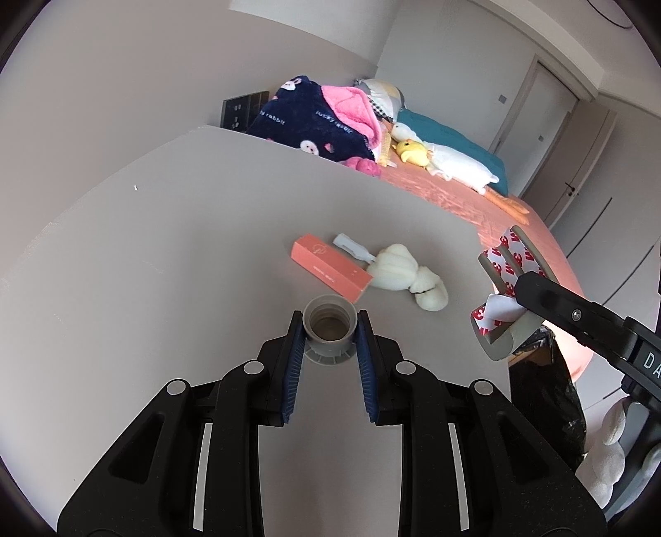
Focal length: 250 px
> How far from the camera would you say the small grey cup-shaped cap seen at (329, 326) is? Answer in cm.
12.0 cm
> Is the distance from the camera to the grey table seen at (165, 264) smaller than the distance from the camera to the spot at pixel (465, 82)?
Yes
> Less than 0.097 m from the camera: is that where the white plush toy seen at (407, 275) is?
No
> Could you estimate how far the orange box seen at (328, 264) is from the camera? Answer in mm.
189 mm
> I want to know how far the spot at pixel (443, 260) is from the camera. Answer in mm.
270 mm
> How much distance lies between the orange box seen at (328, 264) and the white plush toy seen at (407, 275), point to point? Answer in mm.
65 mm
